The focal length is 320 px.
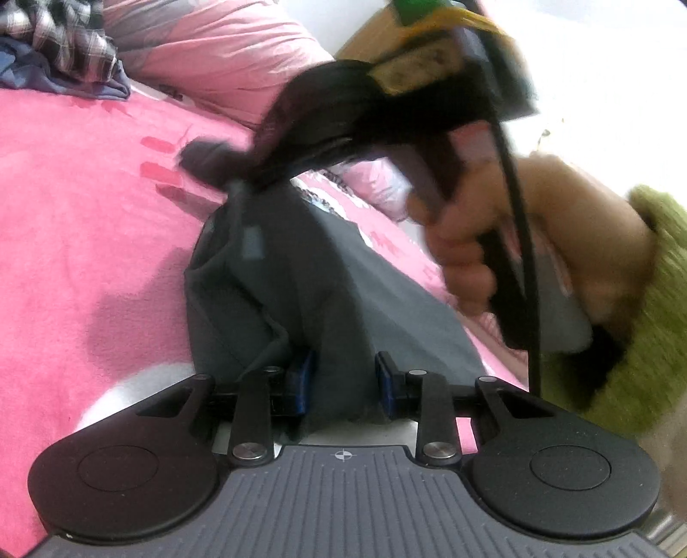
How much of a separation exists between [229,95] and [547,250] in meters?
0.658

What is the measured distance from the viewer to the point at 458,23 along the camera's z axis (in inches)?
2.55

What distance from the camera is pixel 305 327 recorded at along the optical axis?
0.135m

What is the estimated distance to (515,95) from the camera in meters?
0.081

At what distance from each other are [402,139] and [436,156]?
0.61 inches

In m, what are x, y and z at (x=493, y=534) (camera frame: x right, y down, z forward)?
(0.024, 0.041, 0.037)

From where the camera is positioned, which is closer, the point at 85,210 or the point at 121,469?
the point at 121,469

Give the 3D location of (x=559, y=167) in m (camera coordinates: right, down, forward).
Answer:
(0.073, -0.040, 0.087)

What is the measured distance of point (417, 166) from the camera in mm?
130

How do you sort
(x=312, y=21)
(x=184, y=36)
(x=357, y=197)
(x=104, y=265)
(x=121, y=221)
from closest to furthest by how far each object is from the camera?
1. (x=104, y=265)
2. (x=121, y=221)
3. (x=184, y=36)
4. (x=357, y=197)
5. (x=312, y=21)

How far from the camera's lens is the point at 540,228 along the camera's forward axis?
4.03 inches

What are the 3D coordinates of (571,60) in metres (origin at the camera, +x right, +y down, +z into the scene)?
(1.468, -1.453, 1.314)

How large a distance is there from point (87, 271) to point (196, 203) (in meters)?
0.148

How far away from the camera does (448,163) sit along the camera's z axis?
117 millimetres

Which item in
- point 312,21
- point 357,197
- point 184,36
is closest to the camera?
point 184,36

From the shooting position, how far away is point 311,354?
12.9 centimetres

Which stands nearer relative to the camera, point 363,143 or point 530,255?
point 530,255

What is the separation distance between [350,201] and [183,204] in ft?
2.049

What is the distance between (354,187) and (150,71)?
0.687 meters

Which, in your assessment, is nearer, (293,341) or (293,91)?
(293,91)

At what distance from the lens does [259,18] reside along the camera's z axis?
43.6 centimetres

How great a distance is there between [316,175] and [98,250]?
696 millimetres

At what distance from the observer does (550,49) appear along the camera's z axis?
1.412 metres
